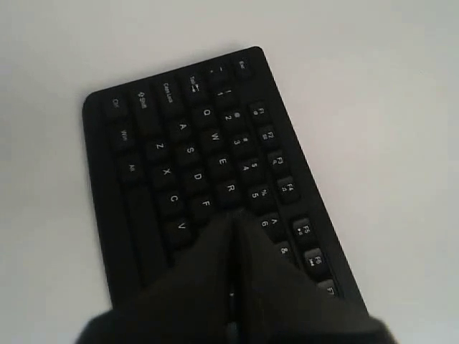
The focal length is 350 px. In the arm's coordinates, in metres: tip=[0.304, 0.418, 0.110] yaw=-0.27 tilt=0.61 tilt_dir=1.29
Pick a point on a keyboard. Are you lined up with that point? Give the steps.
Keyboard: at (193, 142)
Where the gripper would land if lowered vertically: (224, 252)
Gap right in the image: about -0.023 m
Gap up in the image: about 0.072 m
Image right, in the arm's axes = (cos(yaw), sin(yaw)) = (cos(-0.27), sin(-0.27)) = (0.964, -0.267)
Image up, in the arm's axes = (-sin(yaw), cos(yaw)) = (0.267, 0.964)
Move = gap right * image right + gap up * image up = -0.023 * (0.964, -0.267) + 0.072 * (0.267, 0.964) = (-0.003, 0.076) m
Goal = tip + move = (0.304, 0.418) + (-0.003, 0.076) = (0.301, 0.494) m
Length of the move = sqrt((-0.003)^2 + 0.076^2) = 0.076 m
Lined up (within 0.02 m)? 0.076 >= 0.02, so no
